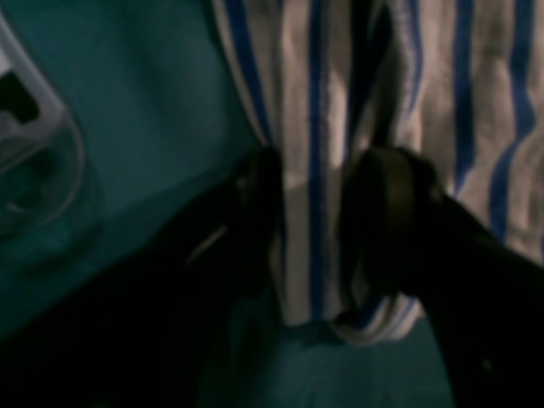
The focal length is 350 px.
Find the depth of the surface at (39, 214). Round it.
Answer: 12 centimeters
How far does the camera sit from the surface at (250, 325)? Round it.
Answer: 12 centimeters
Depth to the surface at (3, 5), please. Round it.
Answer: 11 centimeters
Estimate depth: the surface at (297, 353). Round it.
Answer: 12 centimeters
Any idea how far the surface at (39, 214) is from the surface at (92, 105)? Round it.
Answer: 4 centimeters
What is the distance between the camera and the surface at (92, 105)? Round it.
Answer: 11 centimeters
